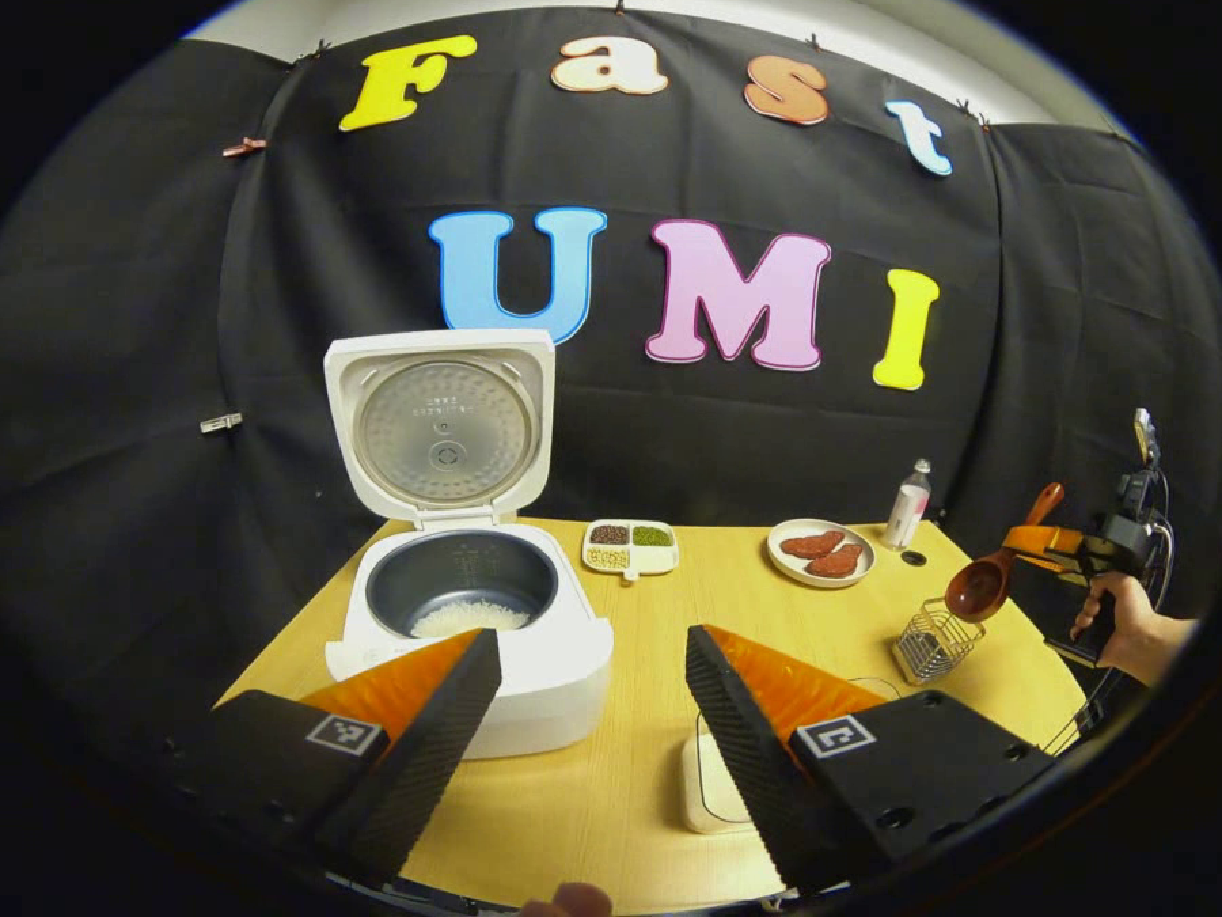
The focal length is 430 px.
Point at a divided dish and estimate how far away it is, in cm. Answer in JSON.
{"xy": [630, 546], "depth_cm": 70.3}
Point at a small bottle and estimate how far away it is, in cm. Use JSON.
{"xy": [910, 504], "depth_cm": 61.7}
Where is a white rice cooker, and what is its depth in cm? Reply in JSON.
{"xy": [542, 678], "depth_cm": 25.5}
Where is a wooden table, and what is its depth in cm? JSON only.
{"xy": [655, 632], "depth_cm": 50.4}
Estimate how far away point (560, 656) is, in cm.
27.4
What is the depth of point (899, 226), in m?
0.645
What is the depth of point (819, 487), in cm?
83.2
